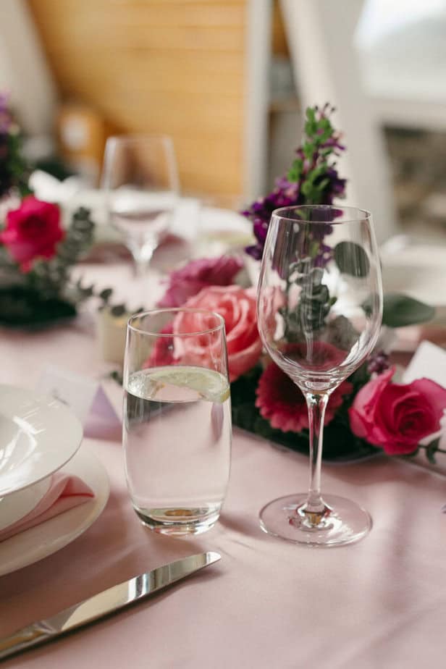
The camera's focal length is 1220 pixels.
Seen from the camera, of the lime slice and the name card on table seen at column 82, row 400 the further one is the name card on table.
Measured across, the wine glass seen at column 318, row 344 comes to seventy-two millimetres.
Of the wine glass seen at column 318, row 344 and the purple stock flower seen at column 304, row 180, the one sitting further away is the purple stock flower.
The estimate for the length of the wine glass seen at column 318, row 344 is two hundred twenty millimetres.
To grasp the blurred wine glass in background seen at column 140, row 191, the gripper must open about seventy-three millimetres.
